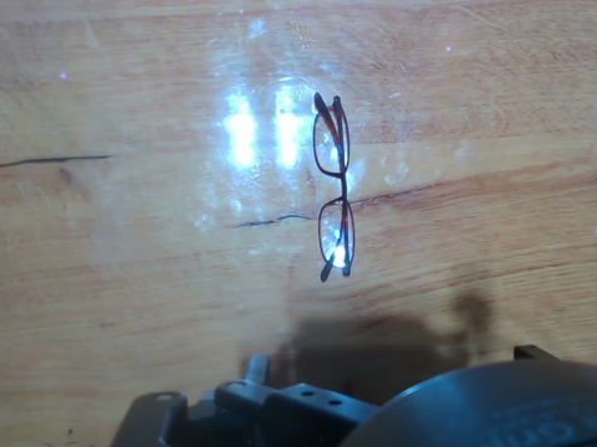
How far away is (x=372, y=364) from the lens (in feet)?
1.412

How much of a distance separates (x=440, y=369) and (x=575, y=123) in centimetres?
21.1

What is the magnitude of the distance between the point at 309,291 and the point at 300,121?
0.130 meters

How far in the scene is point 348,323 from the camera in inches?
16.91

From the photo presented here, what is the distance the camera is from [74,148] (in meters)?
0.425

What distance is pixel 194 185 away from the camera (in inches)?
16.79

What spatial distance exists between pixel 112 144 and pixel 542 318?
1.154ft

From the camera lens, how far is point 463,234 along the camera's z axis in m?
0.429

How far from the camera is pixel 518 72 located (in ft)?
1.399

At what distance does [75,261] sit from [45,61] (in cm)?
15.3

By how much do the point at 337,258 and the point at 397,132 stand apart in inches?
4.18

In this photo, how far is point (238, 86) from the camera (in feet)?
1.394

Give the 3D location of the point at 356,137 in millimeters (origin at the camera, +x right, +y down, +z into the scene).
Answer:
(44, -65, 426)

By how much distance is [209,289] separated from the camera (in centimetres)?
42.8

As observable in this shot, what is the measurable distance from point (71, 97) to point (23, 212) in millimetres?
95

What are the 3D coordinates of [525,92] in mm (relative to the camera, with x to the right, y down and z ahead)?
(170, -98, 427)

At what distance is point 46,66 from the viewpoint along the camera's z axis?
424 mm

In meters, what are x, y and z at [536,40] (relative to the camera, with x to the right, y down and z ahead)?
(0.178, -0.137, 0.426)
